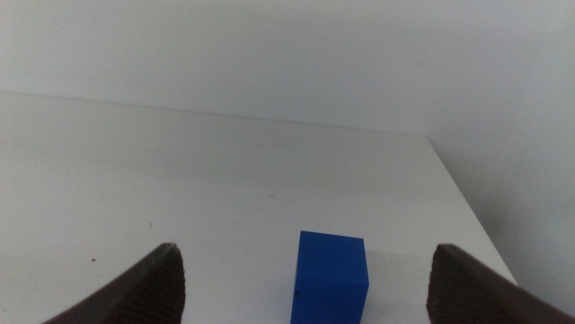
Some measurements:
> What is the two-direction offset between the gripper axis and the blue cube, in mm? Reply in plain English.
Move 24 mm right and 91 mm down.
> if the hand moves 80 mm straight ahead, does it still fall short of the blue cube
Return a boolean.
true
